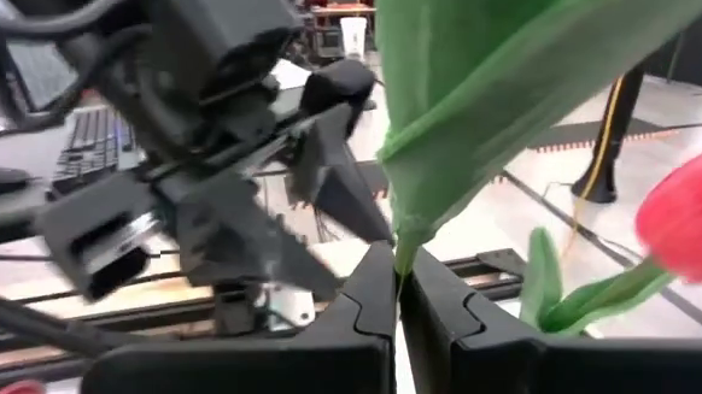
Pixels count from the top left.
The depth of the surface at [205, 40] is 15.0cm.
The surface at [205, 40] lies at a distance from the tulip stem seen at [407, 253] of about 11.8cm.
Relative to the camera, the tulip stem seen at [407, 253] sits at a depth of 8.7cm.
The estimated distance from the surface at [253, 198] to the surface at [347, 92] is 8.8cm.
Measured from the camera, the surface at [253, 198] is 18.1cm away.
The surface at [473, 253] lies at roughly 54.3cm from the camera.
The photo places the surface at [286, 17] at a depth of 16.3cm.
